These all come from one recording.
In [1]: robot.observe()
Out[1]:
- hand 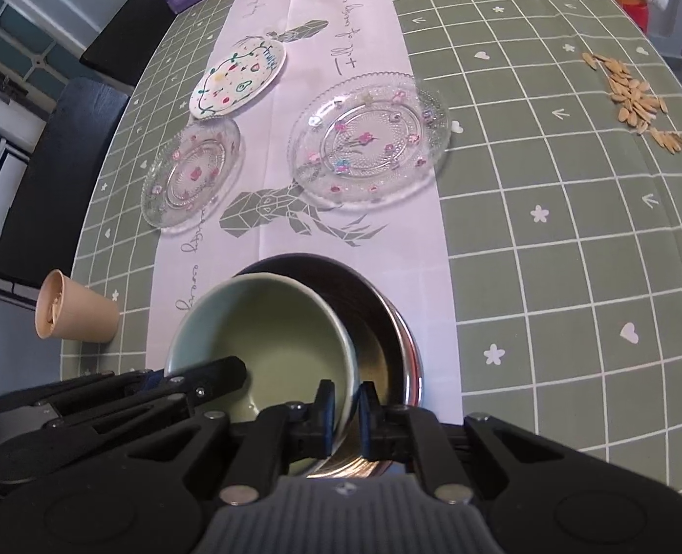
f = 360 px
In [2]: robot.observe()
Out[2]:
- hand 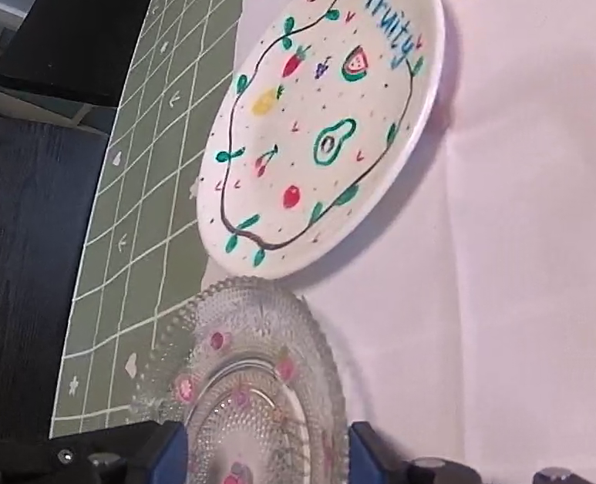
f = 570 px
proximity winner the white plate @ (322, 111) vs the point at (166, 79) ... the white plate @ (322, 111)
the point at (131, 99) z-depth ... 0.497 m
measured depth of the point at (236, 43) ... 0.343 m
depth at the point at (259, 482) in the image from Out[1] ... 0.058 m
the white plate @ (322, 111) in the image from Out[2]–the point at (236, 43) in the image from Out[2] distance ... 0.142 m
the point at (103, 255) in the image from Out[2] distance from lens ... 0.408 m
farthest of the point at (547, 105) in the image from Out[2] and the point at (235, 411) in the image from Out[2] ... the point at (235, 411) in the image from Out[2]
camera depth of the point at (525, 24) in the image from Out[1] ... 0.297 m
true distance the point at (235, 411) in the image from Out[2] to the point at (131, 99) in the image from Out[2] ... 0.364 m
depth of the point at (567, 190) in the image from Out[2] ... 0.136 m
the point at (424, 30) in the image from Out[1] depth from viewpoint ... 0.341 m
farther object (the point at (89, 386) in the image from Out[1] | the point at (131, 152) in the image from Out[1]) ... the point at (131, 152) in the image from Out[1]
